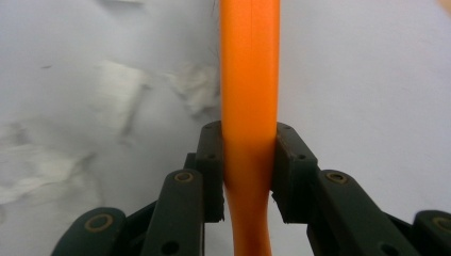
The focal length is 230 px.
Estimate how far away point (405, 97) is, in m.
0.18
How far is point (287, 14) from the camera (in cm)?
16.8
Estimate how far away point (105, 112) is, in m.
0.15
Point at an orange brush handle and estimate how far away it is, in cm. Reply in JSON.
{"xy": [249, 16], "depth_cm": 7.9}
